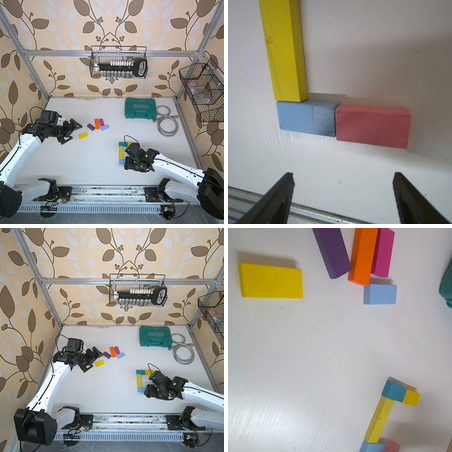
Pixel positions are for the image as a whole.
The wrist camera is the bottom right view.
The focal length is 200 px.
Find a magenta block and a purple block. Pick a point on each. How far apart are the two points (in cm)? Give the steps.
Magenta block: pixel (382, 251), depth ≈ 28.8 cm
Purple block: pixel (331, 246), depth ≈ 23.9 cm
Difference across the image ≈ 6.9 cm
Depth difference = 28.8 - 23.9 = 4.9 cm
Straight-line distance = sqrt(difference across the image^2 + depth difference^2) = sqrt(6.9^2 + 4.9^2) = 8.5 cm
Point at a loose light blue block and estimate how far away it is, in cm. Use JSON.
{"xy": [380, 294], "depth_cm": 30.6}
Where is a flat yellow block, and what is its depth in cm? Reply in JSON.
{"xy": [271, 280], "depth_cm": 20.5}
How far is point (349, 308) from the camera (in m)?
0.292
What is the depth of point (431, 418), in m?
0.569
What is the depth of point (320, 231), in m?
0.227
